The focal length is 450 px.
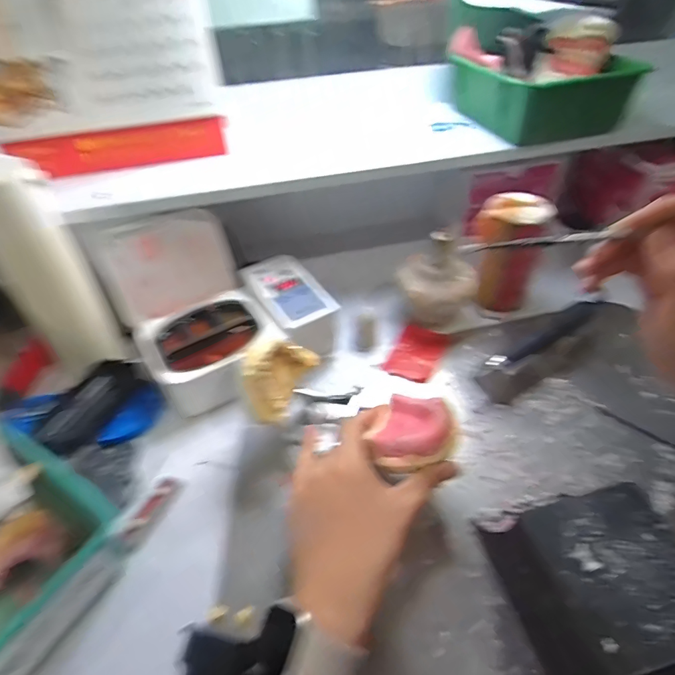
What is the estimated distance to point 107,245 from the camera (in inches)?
18.15

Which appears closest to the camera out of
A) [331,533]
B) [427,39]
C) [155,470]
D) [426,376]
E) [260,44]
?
[331,533]

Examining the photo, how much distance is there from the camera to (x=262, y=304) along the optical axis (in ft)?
1.596

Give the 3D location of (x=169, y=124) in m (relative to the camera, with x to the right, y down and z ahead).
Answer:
(-0.187, -0.237, 0.501)

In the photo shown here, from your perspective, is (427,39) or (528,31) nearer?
(528,31)

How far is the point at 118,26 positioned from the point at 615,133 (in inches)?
21.54

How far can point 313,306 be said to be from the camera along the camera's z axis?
0.475 m

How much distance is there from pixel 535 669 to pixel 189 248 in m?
0.476

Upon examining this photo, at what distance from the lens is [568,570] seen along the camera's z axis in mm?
258

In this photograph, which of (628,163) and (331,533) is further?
(628,163)

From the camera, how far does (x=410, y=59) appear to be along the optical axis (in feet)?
1.966

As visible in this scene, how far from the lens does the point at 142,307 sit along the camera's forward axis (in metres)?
0.495

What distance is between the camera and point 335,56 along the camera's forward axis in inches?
25.72

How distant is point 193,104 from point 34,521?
0.427 m

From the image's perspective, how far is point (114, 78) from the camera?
0.459m

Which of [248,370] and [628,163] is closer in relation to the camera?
[248,370]

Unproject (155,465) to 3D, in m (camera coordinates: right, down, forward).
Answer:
(-0.170, 0.119, 0.420)

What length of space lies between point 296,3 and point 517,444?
56.4 cm

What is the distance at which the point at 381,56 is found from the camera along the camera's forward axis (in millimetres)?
621

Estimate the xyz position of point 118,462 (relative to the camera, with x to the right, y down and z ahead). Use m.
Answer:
(-0.205, 0.117, 0.419)

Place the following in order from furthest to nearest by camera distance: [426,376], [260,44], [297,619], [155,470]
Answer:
[260,44] → [426,376] → [155,470] → [297,619]

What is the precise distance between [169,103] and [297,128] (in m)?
0.292

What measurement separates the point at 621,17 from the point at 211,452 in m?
1.360
